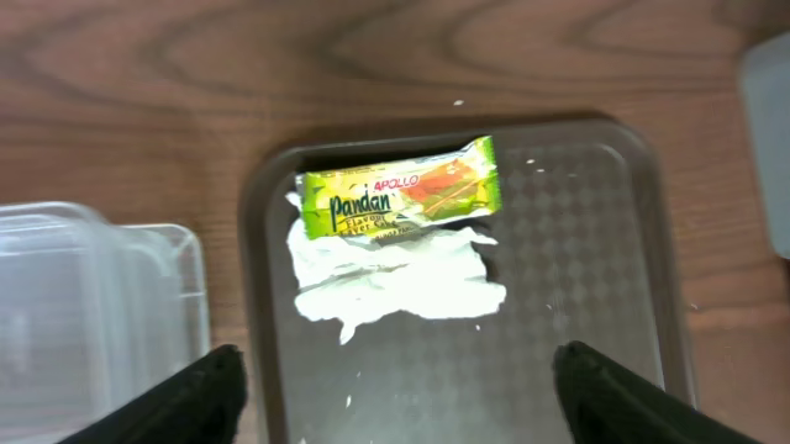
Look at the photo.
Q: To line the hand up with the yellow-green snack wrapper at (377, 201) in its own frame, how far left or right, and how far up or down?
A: You'd move 1.3cm left and 3.4cm down.
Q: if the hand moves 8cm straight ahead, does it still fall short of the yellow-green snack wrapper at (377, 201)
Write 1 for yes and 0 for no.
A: 1
